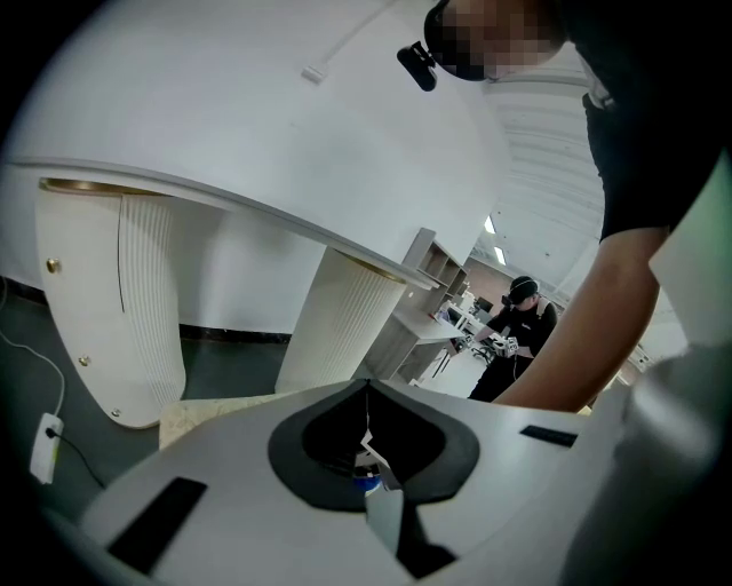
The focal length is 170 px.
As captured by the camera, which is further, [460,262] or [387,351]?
[460,262]

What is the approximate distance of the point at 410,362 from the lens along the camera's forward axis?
5.449 ft

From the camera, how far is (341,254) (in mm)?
456

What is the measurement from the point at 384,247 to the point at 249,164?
81.0cm

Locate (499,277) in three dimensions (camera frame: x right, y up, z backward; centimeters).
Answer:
(375.2, 51.2, -412.5)

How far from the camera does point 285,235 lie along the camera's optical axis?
0.71m

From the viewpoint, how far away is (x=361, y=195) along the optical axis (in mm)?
795

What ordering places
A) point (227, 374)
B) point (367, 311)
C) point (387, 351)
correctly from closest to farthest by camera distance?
point (367, 311), point (227, 374), point (387, 351)

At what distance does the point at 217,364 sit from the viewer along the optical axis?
627mm

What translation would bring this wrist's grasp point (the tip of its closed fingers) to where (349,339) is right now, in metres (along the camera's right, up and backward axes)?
(-0.058, -0.082, -0.412)

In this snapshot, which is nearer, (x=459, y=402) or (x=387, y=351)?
(x=459, y=402)

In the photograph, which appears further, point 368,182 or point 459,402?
point 368,182

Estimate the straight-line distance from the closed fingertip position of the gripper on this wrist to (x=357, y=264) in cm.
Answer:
35.9

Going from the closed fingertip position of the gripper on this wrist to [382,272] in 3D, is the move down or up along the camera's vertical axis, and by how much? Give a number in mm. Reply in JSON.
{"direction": "up", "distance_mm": 115}

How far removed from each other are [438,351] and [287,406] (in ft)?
5.57

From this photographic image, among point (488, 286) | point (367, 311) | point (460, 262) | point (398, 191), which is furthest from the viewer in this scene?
point (488, 286)

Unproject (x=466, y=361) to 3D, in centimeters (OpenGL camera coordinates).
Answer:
(221.2, -144.2, -335.5)

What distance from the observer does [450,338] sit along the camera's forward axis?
134.2 centimetres

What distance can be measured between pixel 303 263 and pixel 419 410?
0.86 metres

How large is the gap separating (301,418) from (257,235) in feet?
2.56

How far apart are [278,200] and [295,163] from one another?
0.17 m

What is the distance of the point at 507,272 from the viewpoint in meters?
3.97

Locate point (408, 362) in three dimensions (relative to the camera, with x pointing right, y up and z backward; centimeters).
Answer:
(44.1, -67.8, -166.4)

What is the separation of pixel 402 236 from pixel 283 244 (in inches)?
28.32

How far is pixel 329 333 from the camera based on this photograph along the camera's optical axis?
0.51m

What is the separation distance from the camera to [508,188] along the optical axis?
6.008 ft

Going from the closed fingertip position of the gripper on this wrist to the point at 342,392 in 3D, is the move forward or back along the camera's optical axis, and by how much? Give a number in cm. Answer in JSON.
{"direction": "back", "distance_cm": 2.2}
